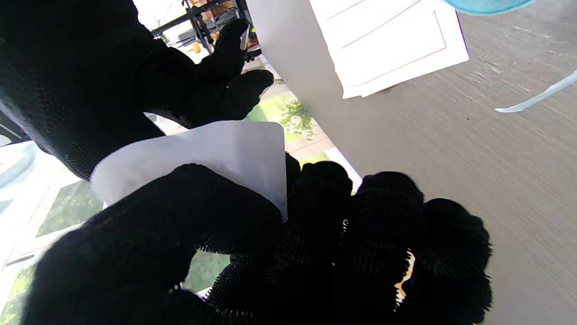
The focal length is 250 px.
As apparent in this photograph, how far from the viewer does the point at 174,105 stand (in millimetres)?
141

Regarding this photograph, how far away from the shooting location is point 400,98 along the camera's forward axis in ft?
0.976

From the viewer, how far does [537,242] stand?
0.205 m

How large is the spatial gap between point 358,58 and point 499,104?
15.9cm

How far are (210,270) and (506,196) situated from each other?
1.480ft

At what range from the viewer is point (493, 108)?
0.190 meters

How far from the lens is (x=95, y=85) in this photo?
11.0cm

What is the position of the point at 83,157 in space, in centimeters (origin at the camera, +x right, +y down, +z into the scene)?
(-8.8, -0.7, 10.8)

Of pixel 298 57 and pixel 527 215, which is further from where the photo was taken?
pixel 298 57

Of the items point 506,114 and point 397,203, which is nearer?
point 397,203

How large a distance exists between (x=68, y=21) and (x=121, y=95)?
0.107 ft

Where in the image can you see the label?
(212, 155)

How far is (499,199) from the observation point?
0.225 meters

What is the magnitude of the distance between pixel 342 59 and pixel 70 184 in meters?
0.844

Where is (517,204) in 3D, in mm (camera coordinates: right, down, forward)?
(202, 27, 208)

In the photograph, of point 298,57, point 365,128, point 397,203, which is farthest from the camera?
point 298,57

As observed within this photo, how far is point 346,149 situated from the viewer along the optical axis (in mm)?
556

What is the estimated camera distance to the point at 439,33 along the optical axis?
0.670 feet
